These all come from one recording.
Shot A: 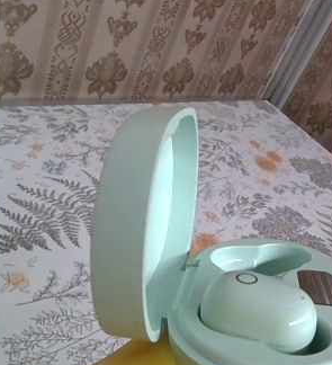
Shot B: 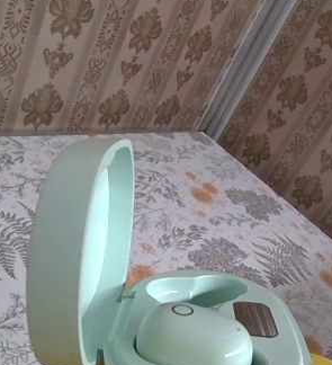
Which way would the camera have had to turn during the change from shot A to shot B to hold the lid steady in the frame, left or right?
left
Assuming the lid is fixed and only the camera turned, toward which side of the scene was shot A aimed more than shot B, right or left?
left
